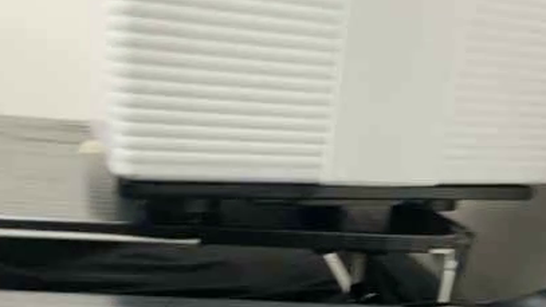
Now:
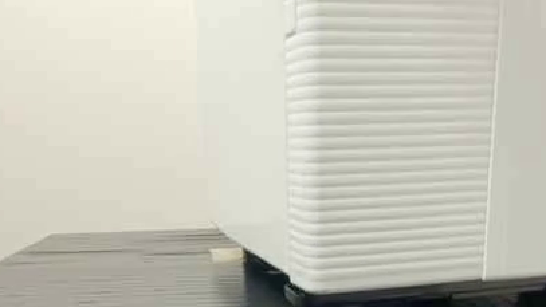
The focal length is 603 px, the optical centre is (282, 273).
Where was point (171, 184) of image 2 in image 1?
[70, 68]
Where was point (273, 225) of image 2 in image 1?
[102, 101]
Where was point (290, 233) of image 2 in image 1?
[106, 108]
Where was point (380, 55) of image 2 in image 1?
out of view
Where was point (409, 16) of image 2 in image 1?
out of view
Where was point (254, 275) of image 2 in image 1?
hidden
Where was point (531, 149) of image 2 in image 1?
[386, 37]
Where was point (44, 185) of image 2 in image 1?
out of view
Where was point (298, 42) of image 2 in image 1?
out of view
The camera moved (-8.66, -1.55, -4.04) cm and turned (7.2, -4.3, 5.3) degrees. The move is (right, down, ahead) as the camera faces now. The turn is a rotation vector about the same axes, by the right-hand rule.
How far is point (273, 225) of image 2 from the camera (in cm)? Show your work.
Match in image 1: (102, 101)
Lens distortion: small
Corrected for the turn = (102, 101) rotated by (-7.2, 4.3, -5.3) degrees = (143, 197)
Disparity in x = 143 - 273 = -130 px
Pixels from centre = 143 - 282 = -139 px
Depth = (focal length * move right - pixels from centre * move ahead) / disparity = (603 * (-8.66) - (-139) * (-4.04)) / (-130) = (-5221.98 - 561.56) / (-130) = -5783.54 / (-130) = 44.5 cm
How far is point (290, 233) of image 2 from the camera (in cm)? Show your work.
Match in image 1: (106, 108)
Lens distortion: small
Corrected for the turn = (106, 108) rotated by (-7.2, 4.3, -5.3) degrees = (147, 203)
Disparity in x = 147 - 290 = -143 px
Pixels from centre = 147 - 282 = -135 px
Depth = (focal length * move right - pixels from centre * move ahead) / disparity = (603 * (-8.66) - (-135) * (-4.04)) / (-143) = (-5221.98 - 545.4) / (-143) = -5767.38 / (-143) = 40.3 cm
